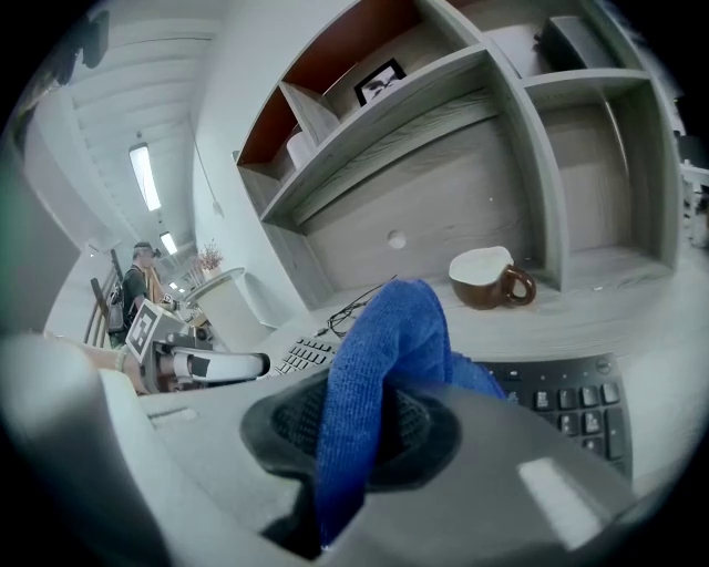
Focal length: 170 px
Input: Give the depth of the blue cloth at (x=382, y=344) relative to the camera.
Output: Roughly 85 mm.
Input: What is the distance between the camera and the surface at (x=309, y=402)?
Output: That's 69 mm.
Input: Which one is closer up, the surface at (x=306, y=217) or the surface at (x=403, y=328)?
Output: The surface at (x=403, y=328), I think.
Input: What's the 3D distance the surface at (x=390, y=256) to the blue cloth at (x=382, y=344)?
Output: 384 mm
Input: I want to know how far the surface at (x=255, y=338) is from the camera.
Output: 1077 mm or so.
